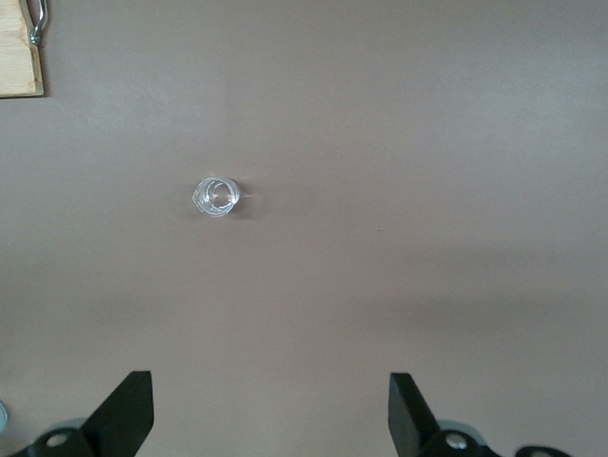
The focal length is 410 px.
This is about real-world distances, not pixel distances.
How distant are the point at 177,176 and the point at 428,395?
19.21 inches

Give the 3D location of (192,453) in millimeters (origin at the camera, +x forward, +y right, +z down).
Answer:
(624, -175, 353)

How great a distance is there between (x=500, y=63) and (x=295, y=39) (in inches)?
10.48

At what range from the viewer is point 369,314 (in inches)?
22.92

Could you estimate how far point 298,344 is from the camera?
0.59 metres

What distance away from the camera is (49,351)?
0.59 meters

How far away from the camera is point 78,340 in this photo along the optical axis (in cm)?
59.0

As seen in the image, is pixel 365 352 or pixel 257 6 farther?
pixel 365 352

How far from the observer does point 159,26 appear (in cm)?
51.4

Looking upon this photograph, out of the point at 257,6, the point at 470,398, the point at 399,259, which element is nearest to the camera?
the point at 257,6

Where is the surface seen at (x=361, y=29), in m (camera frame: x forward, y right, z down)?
(0.514, 0.073, -0.252)

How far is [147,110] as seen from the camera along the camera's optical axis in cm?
53.2

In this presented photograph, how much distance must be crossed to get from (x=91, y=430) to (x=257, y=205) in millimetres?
451

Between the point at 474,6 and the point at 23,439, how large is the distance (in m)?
0.90

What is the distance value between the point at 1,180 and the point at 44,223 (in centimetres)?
7.9

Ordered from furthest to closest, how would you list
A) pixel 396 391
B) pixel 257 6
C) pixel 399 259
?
pixel 399 259, pixel 257 6, pixel 396 391

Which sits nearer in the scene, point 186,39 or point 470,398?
point 186,39

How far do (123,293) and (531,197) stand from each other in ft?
1.93

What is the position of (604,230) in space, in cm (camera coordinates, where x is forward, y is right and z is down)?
(56.0, 41.8, 0.3)

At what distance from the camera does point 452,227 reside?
1.834ft

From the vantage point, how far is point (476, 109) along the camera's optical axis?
1.742ft

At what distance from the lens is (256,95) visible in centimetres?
52.9

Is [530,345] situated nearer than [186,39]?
No
